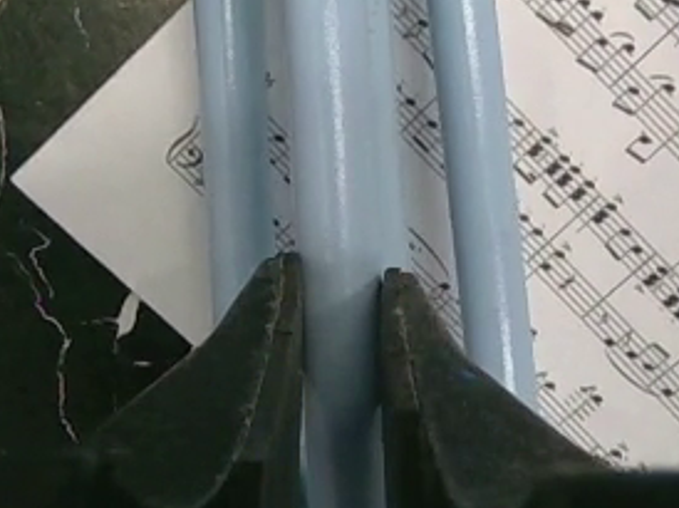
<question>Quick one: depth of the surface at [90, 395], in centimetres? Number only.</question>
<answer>22.1</answer>
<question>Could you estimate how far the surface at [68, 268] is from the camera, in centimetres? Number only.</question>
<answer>21.5</answer>
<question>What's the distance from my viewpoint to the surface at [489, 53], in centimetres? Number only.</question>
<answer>18.1</answer>
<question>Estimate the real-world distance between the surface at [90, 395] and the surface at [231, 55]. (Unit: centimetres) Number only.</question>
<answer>8.8</answer>
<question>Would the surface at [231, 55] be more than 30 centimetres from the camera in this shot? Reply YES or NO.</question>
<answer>NO</answer>
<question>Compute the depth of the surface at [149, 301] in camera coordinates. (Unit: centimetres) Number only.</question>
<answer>21.8</answer>
